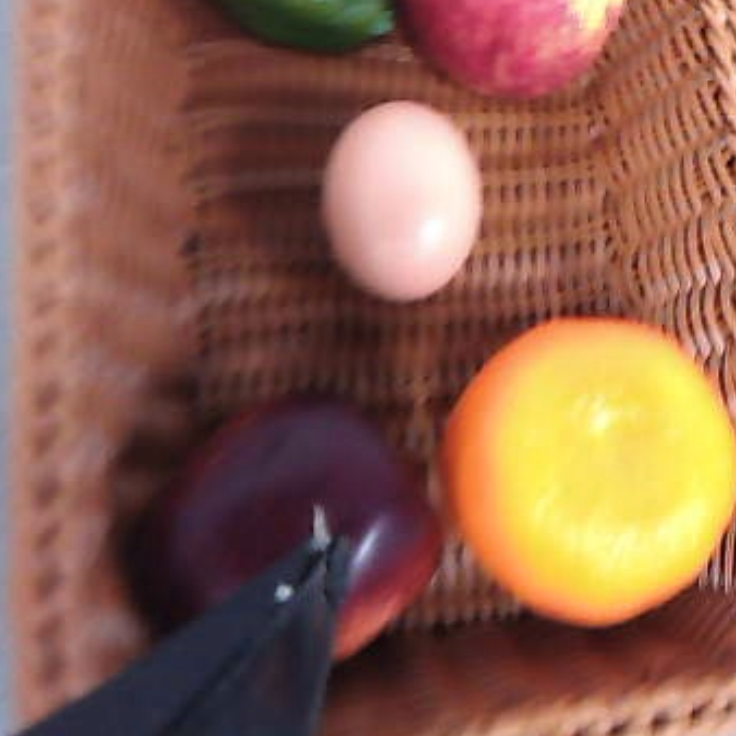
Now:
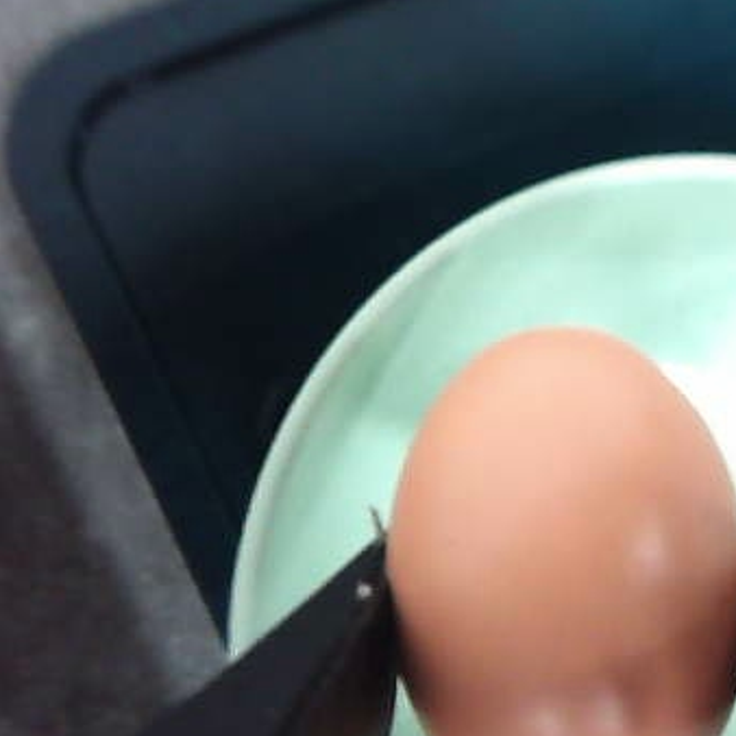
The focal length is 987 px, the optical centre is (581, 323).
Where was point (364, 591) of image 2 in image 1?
on the gripper
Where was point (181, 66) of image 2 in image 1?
out of view
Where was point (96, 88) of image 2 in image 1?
out of view
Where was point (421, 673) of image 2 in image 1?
on the gripper
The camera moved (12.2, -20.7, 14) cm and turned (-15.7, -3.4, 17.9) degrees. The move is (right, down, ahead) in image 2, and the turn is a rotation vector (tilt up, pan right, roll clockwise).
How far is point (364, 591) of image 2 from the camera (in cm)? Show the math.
In image 1: it moves with the camera, so can't triangulate
Estimated depth ≈ 10.8 cm
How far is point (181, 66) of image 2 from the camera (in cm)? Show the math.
In image 1: out of view, so can't triangulate
Estimated depth ≈ 19.3 cm
